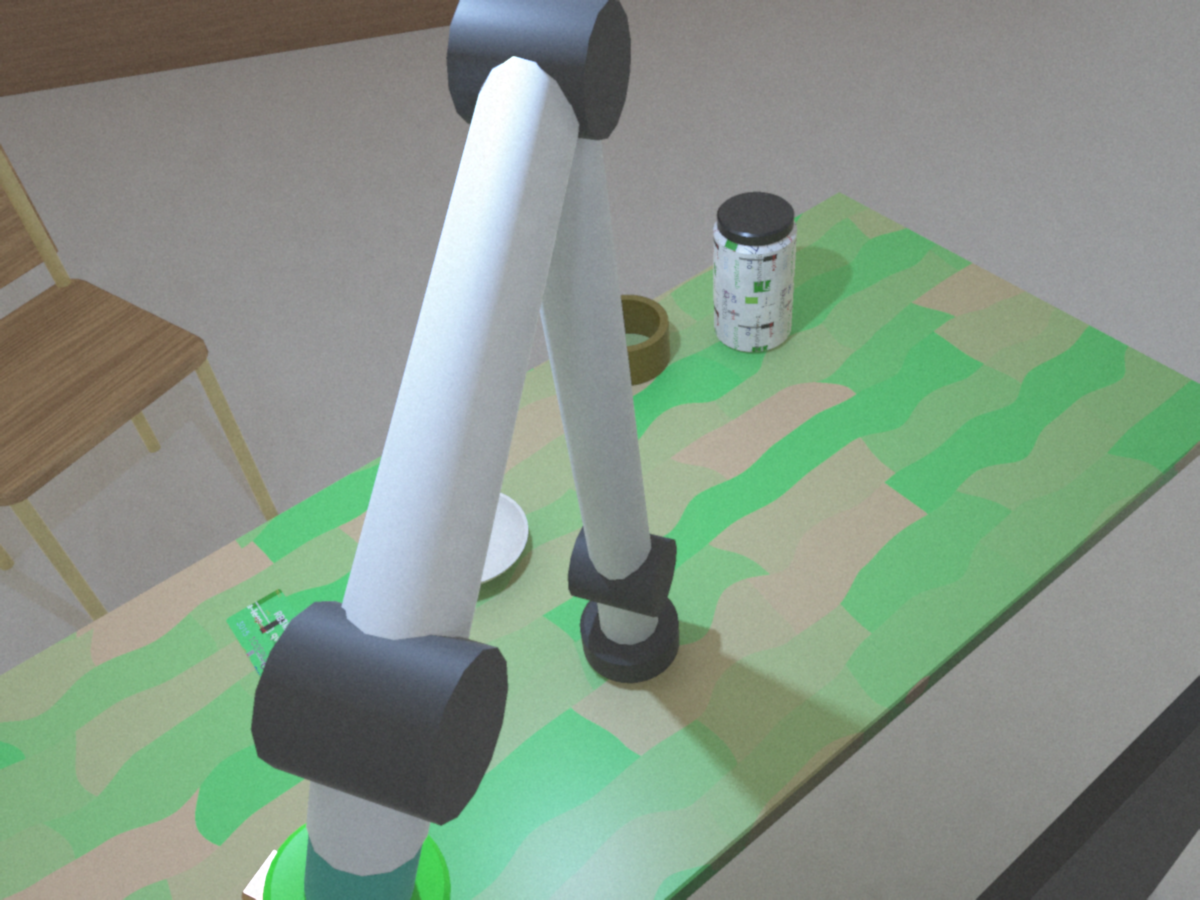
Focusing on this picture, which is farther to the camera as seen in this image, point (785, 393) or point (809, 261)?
point (809, 261)

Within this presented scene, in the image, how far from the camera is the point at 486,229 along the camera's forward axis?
1.460ft

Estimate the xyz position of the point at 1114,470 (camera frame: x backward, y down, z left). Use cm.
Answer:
(-100.6, 1.9, -47.8)

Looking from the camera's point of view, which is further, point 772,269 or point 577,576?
point 772,269

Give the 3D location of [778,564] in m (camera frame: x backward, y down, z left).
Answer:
(-0.963, 0.102, -0.159)

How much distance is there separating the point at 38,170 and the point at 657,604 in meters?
3.173

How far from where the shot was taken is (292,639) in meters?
0.375

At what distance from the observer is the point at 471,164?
465mm

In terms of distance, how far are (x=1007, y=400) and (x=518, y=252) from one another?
772mm

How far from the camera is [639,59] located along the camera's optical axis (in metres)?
3.468

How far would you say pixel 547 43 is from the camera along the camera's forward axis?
47.9 centimetres

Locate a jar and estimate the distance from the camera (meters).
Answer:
[754,271], 1.074 meters

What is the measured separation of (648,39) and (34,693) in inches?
122.81

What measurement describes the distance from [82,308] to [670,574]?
1588 millimetres

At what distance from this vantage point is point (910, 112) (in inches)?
122.71

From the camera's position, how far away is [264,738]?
1.214 ft

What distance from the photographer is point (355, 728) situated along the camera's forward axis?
0.357 metres
